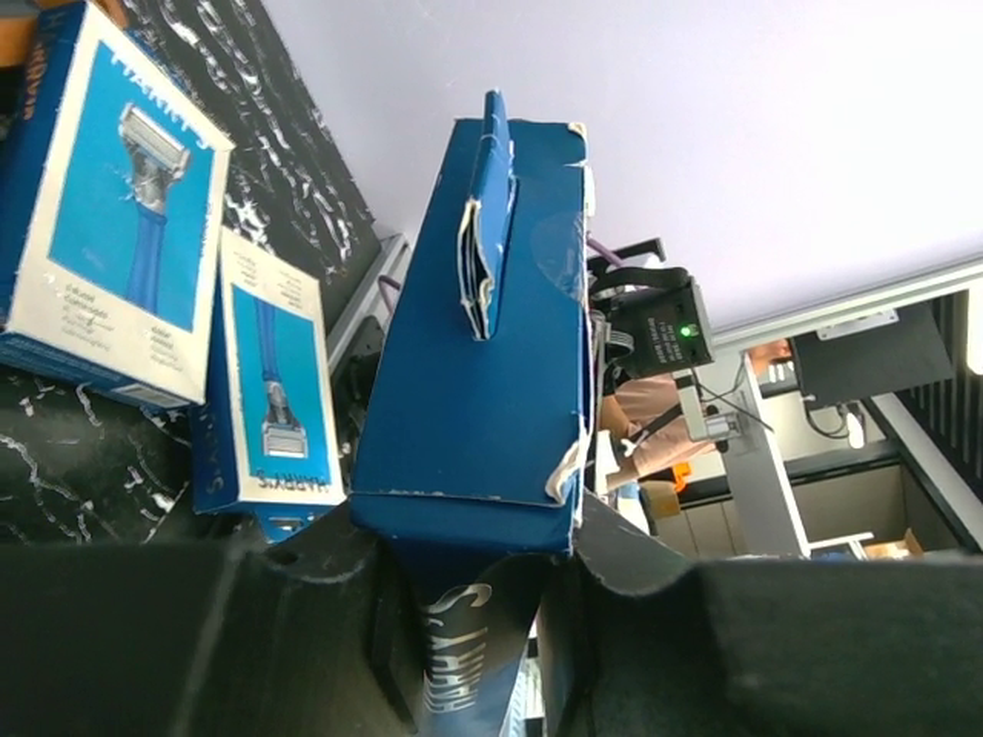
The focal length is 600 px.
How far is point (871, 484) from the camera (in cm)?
420.2
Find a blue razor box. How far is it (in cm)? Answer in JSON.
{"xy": [472, 446], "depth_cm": 9.5}
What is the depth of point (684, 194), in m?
0.760
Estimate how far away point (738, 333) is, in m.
0.862
